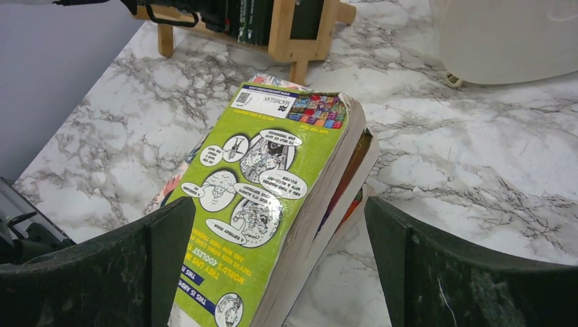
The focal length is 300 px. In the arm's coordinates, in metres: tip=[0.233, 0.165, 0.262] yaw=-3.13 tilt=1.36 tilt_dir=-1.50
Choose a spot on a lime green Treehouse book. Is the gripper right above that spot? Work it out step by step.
Lime green Treehouse book: at (262, 157)
Spot straight below the gripper: (313, 237)
Gap right in the picture: about -0.035 m
Gap up in the picture: about 0.065 m
Picture right, in the arm's axes = (cos(yaw), sin(yaw)) = (cos(-3.13), sin(-3.13)) = (-1.000, -0.012)
Picture up, in the arm's axes = (-sin(yaw), cos(yaw)) = (0.012, -1.000)
Move = gap right * picture right + gap up * picture up = -0.035 * (-1.000, -0.012) + 0.065 * (0.012, -1.000) = (0.036, -0.065) m
New position = tip + move = (0.233, 0.165) + (0.036, -0.065) = (0.269, 0.100) m
Distance to move = sqrt(0.036^2 + (-0.065)^2) = 0.074 m
Lined up (within 0.02 m)? 0.074 >= 0.02, so no
